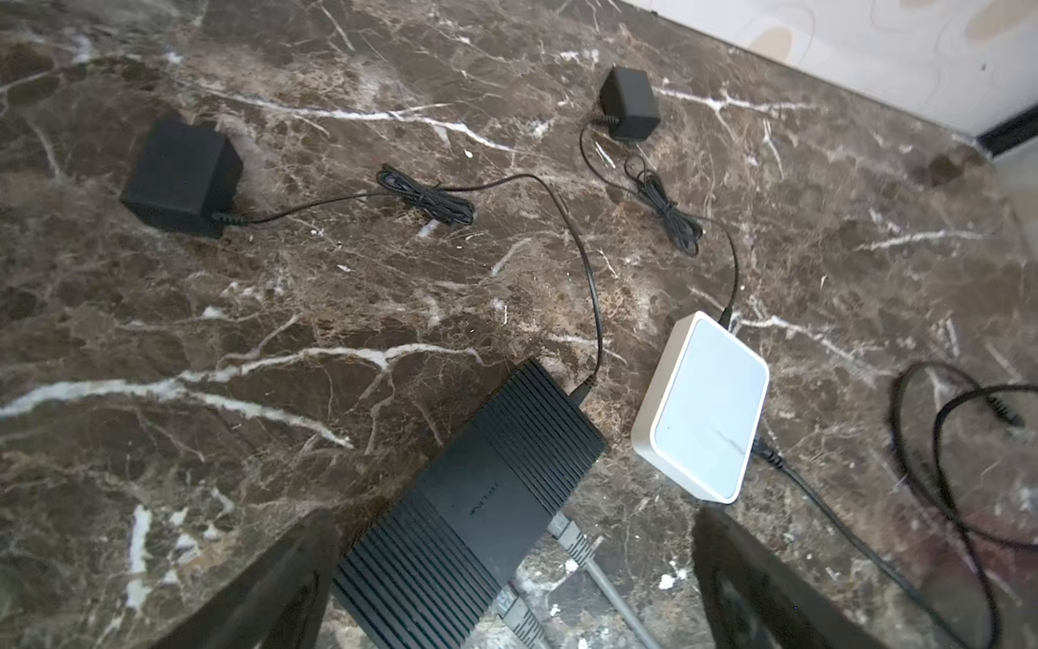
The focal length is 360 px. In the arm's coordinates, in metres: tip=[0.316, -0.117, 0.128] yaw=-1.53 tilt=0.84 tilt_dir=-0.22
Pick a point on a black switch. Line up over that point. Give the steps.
Black switch: at (494, 494)
Where the gripper would land: (456, 500)
Gap right in the image ≈ 0.020 m
Gap up in the image ≈ 0.002 m
Image right, in the arm's axes = (cos(yaw), sin(yaw)) = (cos(-1.53), sin(-1.53)) = (0.041, -0.999)
Image up, in the arm's axes = (-sin(yaw), cos(yaw)) = (0.999, 0.041)
Move = gap right × image right + gap up × image up = 0.020 × (0.041, -0.999) + 0.002 × (0.999, 0.041) = (0.003, -0.020) m
Target = tip + move = (0.316, -0.117) + (0.003, -0.020) = (0.319, -0.137) m
Distance to move = √(0.003² + (-0.020)²) = 0.02022 m
Lined up to begin with (within 0.02 m)? 0.02022 ≥ 0.02, so no
